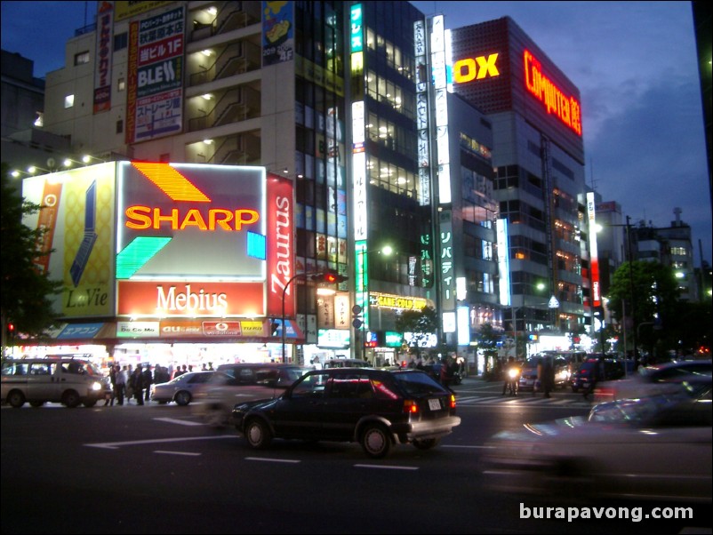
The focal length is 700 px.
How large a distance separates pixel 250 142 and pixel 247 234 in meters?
10.3

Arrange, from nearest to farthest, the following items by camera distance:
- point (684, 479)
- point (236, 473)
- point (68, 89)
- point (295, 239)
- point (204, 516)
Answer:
point (684, 479) → point (204, 516) → point (236, 473) → point (295, 239) → point (68, 89)

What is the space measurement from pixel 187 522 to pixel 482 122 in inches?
2699

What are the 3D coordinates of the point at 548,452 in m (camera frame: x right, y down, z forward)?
(2.14, 2.07, 7.78)

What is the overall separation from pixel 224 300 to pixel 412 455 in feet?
102

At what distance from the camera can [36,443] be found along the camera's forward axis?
601 inches

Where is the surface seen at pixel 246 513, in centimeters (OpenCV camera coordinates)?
(-132, 295, 836)

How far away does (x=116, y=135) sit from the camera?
53.7m

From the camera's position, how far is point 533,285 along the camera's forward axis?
79250 millimetres

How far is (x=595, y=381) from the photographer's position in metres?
30.2

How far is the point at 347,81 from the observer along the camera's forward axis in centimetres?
5391

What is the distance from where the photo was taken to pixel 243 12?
1999 inches

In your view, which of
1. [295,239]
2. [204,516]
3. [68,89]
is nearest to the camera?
[204,516]

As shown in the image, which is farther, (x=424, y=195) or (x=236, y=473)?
(x=424, y=195)

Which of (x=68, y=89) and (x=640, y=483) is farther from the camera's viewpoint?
(x=68, y=89)

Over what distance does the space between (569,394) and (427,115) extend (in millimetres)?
33681

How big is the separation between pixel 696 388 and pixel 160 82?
49.7m

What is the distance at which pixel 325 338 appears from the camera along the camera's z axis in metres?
50.0

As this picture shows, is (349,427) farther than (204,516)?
Yes

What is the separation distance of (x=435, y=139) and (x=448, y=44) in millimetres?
8073

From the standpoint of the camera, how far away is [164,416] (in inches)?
919

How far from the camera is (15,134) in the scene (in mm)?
45250

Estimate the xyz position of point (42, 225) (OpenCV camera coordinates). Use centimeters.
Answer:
(-1932, -260, 4288)
